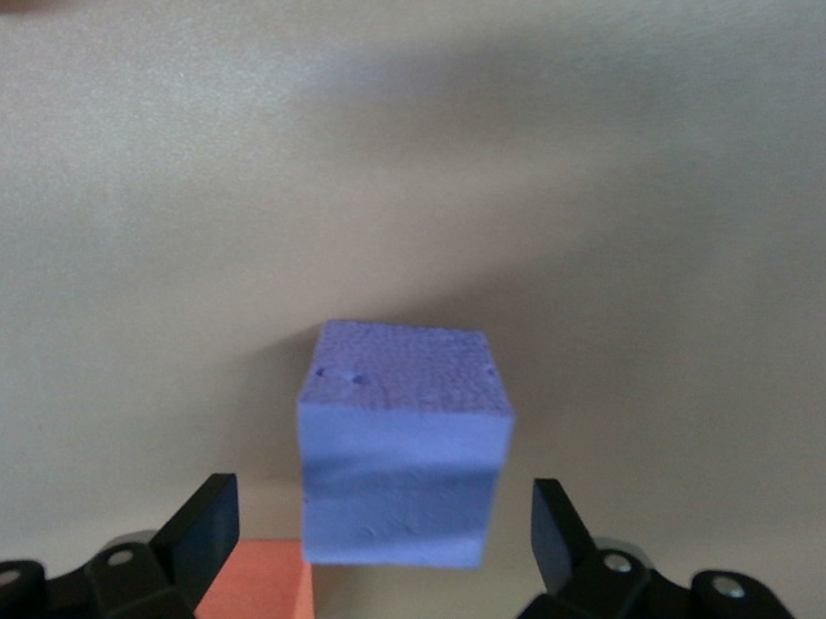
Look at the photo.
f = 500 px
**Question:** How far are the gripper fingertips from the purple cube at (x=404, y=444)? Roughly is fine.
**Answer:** Approximately 3 cm

